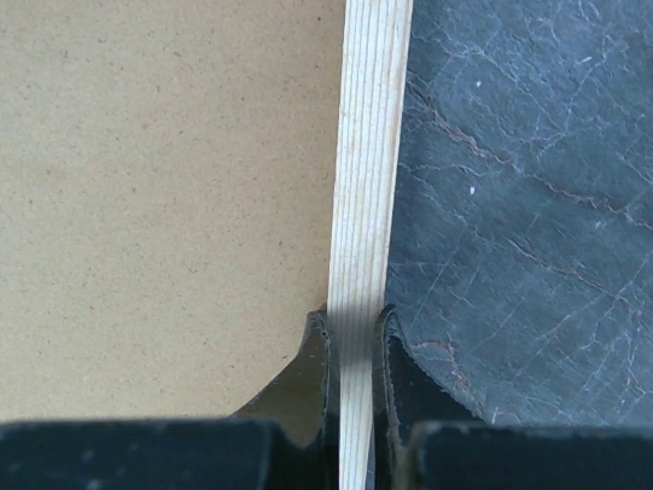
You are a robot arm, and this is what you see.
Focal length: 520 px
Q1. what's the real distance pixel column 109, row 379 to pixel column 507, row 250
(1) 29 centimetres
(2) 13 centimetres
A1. (2)

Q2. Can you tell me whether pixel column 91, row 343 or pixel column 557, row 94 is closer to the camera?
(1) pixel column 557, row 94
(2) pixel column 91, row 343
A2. (1)

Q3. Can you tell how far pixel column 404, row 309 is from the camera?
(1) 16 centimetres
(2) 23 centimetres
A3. (1)

